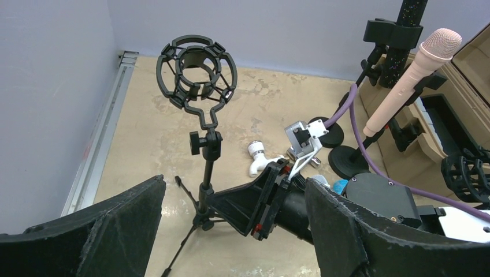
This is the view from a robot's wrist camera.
The way the pink microphone at [407, 81] must go, vertically in the frame, to land at the empty tripod stand at [209, 173] is down.
The empty tripod stand at [209, 173] lies, in relation to the pink microphone at [407, 81], on the left side of it in the image.
